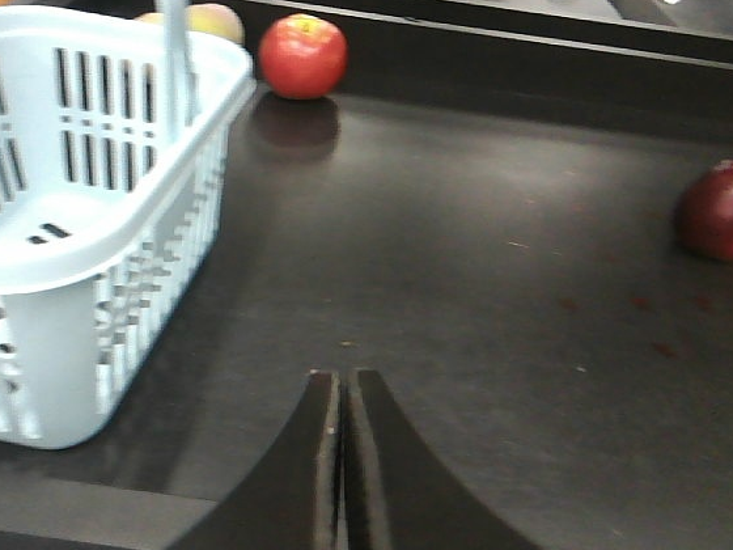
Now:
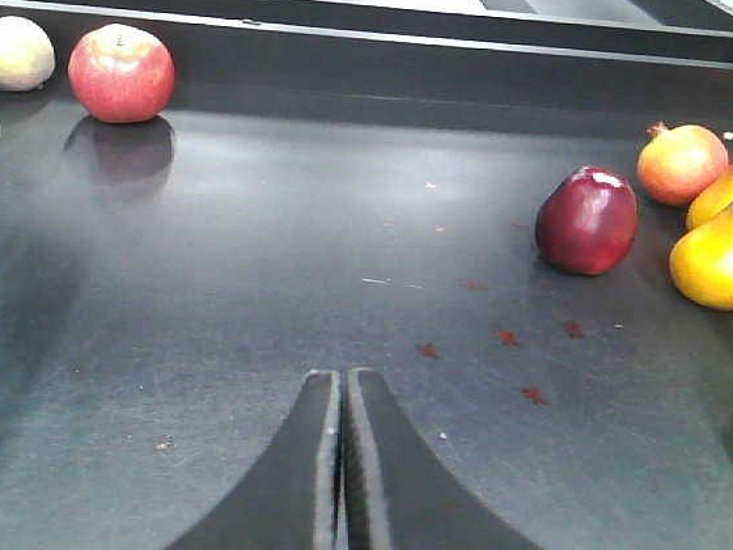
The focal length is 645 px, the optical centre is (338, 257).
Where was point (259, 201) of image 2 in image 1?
[414, 171]
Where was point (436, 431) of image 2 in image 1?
[575, 365]
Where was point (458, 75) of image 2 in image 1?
[600, 77]
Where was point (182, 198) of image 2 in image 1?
[349, 164]
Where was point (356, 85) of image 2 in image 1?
[501, 82]
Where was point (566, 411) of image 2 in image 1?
[693, 367]
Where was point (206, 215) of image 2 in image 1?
[370, 178]
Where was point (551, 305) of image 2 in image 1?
[683, 282]
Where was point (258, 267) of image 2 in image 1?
[416, 223]
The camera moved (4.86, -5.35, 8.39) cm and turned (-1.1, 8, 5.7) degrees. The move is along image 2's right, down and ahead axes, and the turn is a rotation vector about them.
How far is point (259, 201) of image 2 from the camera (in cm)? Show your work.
Match in image 1: (414, 171)
Lens distortion: small
With the camera's turn undone = (414, 171) rotated by (1.1, -8, -5.7) degrees = (314, 156)
Parallax in x = 314 - 259 = 55 px
Pixels from centre = 314 - 338 = -24 px
Depth = (focal length · move right - pixels from centre · move ahead) / parallax = (645 · 4.86 - (-24) · 8.39) / 55 = (3134.7 - (-201.36)) / 55 = 3336.06 / 55 = 60.7 cm
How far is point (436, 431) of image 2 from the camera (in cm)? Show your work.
Match in image 1: (575, 365)
Lens distortion: small
With the camera's turn undone = (575, 365) rotated by (1.1, -8, -5.7) degrees = (485, 330)
Parallax in y = 330 - 431 = -101 px
Pixels from centre = 330 - 257 = 73 px
Depth = (focal length · move down - pixels from centre · move ahead) / parallax = (645 · (-5.35) - 73 · 8.39) / (-101) = (-3450.75 - 612.47) / (-101) = -4063.22 / (-101) = 40.2 cm
